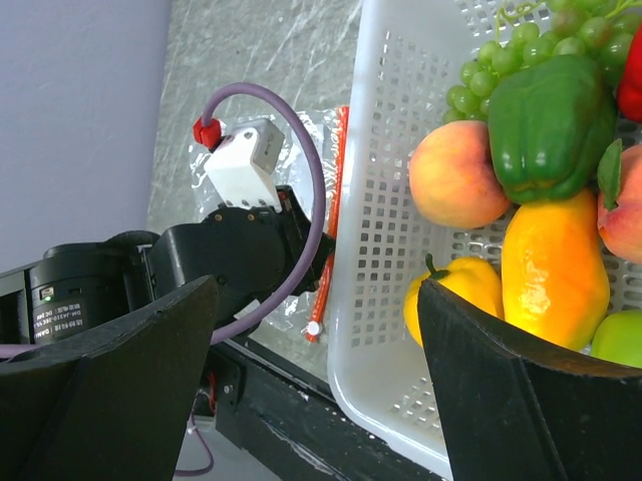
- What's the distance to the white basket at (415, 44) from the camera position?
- 31.2 cm
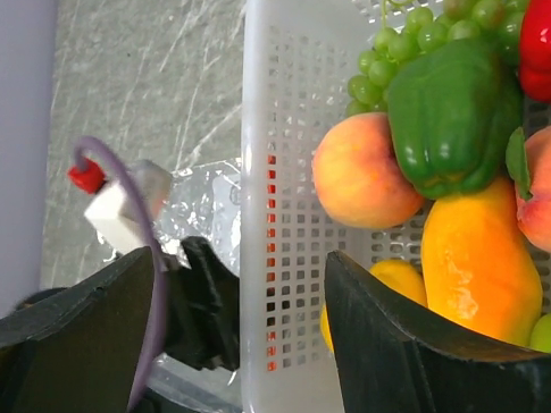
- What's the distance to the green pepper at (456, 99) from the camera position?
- 23.7 cm
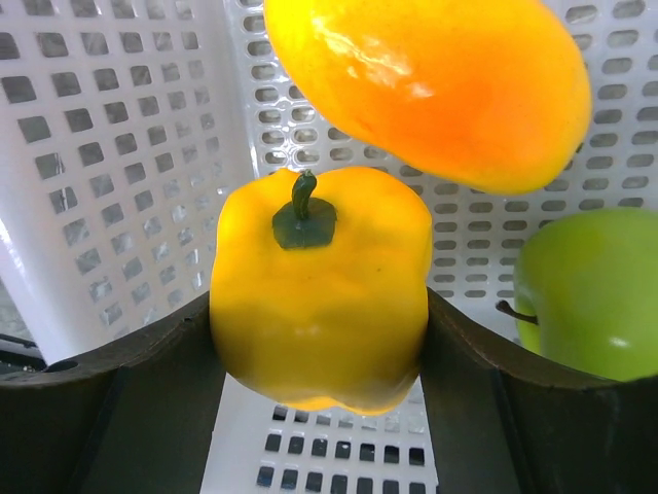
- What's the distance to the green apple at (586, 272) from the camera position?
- 13.4 cm
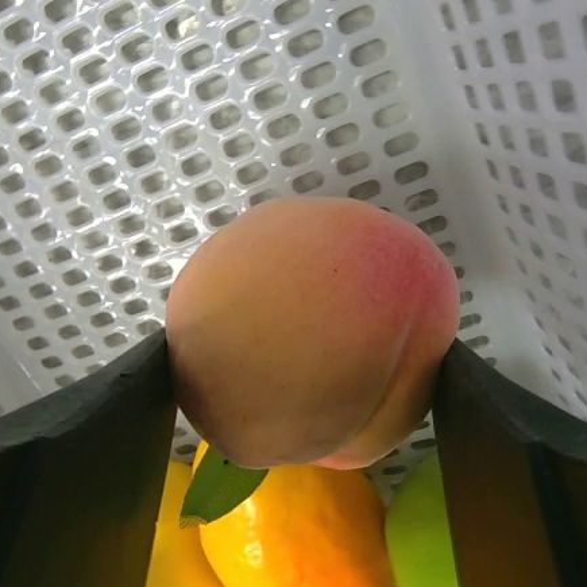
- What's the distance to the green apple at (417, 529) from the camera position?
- 16.2 cm
